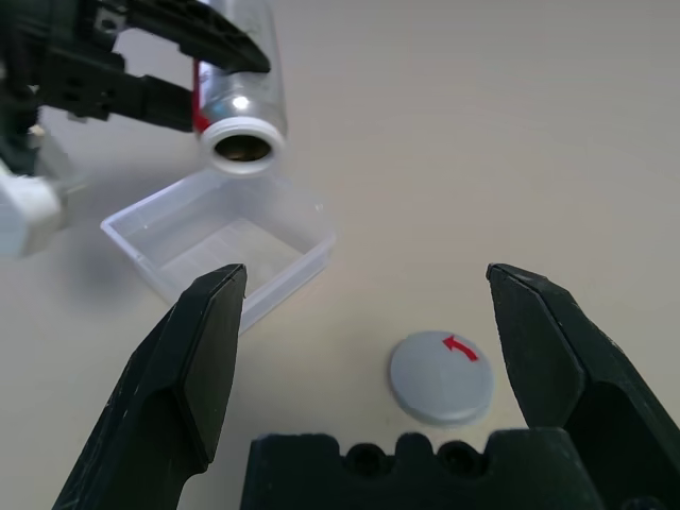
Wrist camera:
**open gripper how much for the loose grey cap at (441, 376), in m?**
0.050 m.

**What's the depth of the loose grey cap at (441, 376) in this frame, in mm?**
198 mm.

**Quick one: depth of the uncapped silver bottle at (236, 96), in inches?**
8.7 in.

